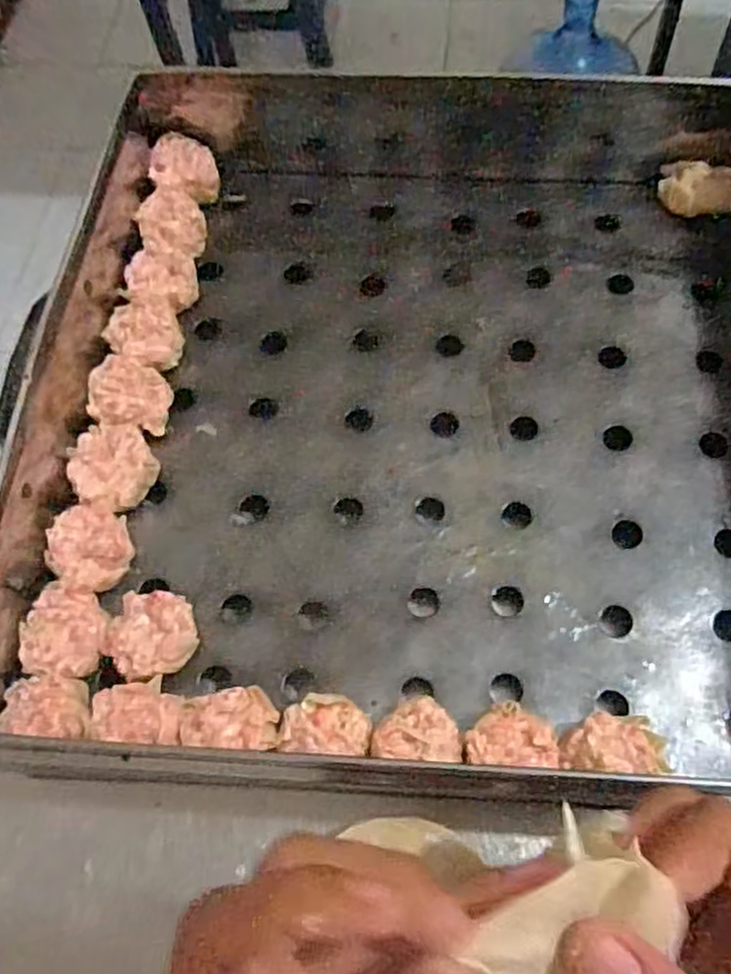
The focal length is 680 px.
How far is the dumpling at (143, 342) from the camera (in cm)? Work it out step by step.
Edge pixels: (109, 319), (183, 350)
Real size ≈ 4.7 cm
Size in the image = √((183 − 109)² + (350 − 319)²) = 80 px
Depth = focal length × real size ÷ size in the image = 680 × 4.7 ÷ 80 = 40.0 cm
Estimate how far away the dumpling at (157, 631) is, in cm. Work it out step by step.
Edge pixels: (106, 637), (199, 637)
Real size ≈ 4.5 cm
Size in the image = 199 − 106 = 93 px
Depth = focal length × real size ÷ size in the image = 680 × 4.5 ÷ 93 = 32.9 cm
